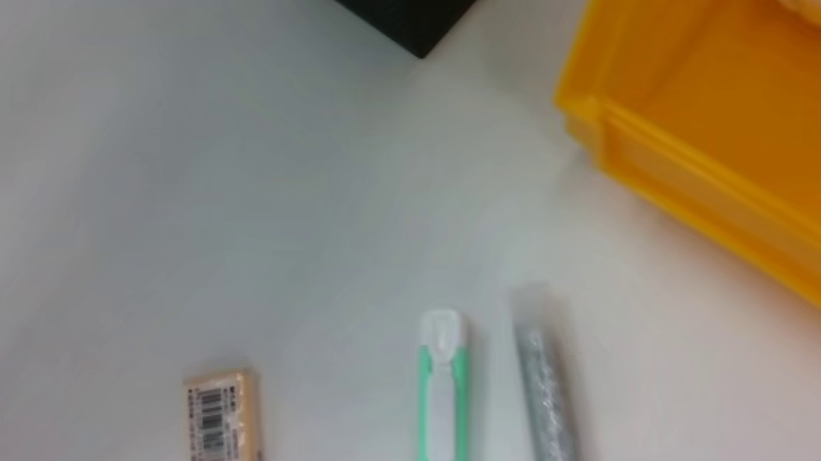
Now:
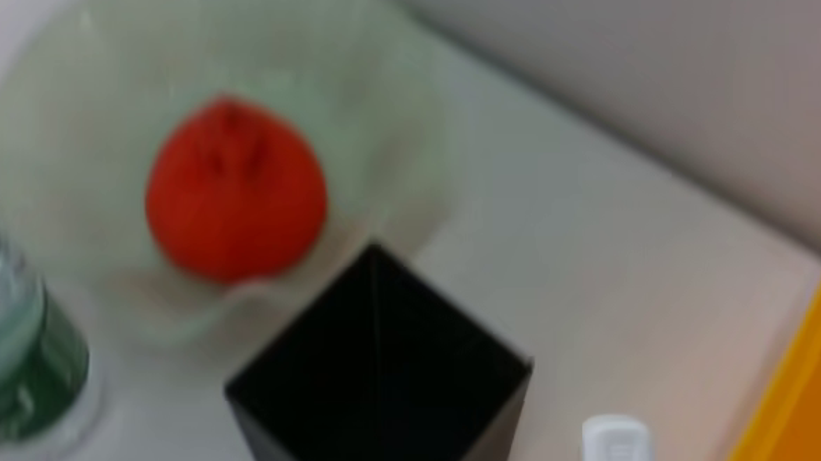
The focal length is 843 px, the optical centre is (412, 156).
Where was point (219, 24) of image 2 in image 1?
out of view
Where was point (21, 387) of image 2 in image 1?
out of view
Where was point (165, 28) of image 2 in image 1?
out of view
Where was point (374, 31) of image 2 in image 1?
out of view
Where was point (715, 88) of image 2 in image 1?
out of view
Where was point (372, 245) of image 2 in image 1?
out of view
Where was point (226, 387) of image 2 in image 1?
out of view
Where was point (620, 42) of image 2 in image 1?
out of view
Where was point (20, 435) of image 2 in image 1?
out of view
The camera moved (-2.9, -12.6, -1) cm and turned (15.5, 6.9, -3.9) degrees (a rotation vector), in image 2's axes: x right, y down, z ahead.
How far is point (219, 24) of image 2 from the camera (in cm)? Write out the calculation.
Match in image 1: out of view, so can't triangulate
Depth ≈ 47.1 cm
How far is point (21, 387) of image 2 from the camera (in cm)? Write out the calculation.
Match in image 1: out of view, so can't triangulate
Depth ≈ 31.5 cm
